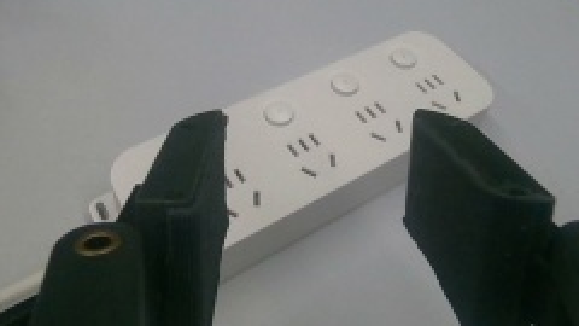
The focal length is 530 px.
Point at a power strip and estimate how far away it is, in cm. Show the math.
Pixel: (319, 134)
Endpoints: (299, 77), (366, 200)
Span in the image = sqrt((366 - 299)^2 + (200 - 77)^2) = 140 px
Real span ≈ 7.3 cm
Distance from the camera = focal length * real span / span in the image = 530 * 7.3 / 140 = 27.6 cm
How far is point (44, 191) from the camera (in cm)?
26.5
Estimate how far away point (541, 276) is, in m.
0.072
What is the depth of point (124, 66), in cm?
32.4
